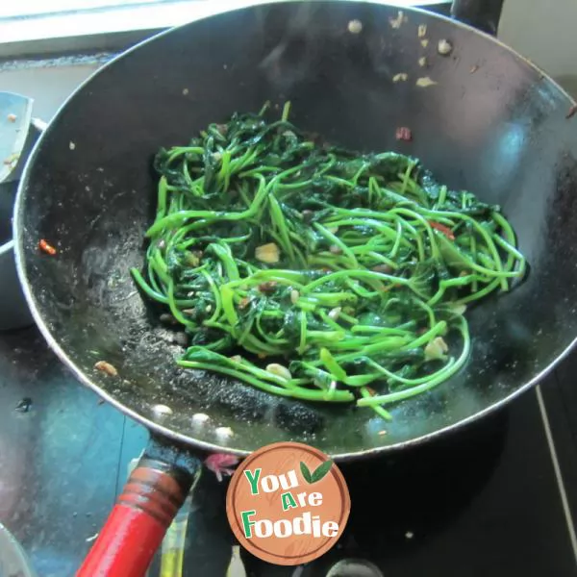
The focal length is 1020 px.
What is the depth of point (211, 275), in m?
0.611
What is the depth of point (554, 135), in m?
0.581
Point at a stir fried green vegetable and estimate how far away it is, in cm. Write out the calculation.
Pixel: (319, 264)
Edges: (155, 221), (507, 288)
Span in pixels = √((507 - 155)² + (288 - 221)²) = 358 px
Real span ≈ 21.8 cm
Depth = focal length × real span / span in pixels = 1020 × 21.8 / 358 = 62.1 cm
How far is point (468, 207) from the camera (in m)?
0.631
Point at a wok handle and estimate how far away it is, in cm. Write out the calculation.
Pixel: (140, 517)
Edges: (100, 576), (188, 455)
Span in pixels = √((188 - 100)² + (576 - 455)²) = 150 px
Real span ≈ 6.9 cm
Depth = focal length × real span / span in pixels = 1020 × 6.9 / 150 = 46.9 cm
